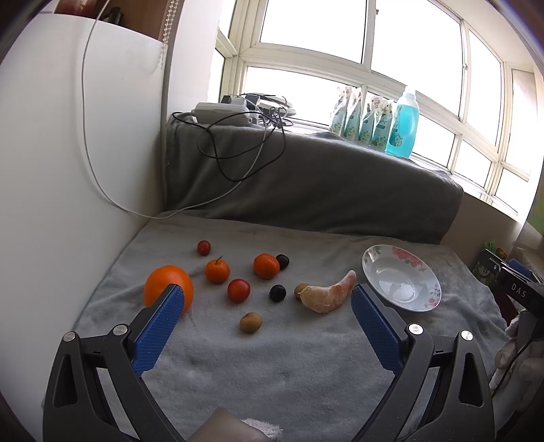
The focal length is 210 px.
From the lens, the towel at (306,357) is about 8.3 inches away.
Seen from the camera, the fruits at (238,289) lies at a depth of 10.7 inches.
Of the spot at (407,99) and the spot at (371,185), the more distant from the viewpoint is the spot at (407,99).
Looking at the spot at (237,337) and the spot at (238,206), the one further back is the spot at (238,206).
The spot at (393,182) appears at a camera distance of 17.0 inches.
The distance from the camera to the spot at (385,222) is 19.0 inches.
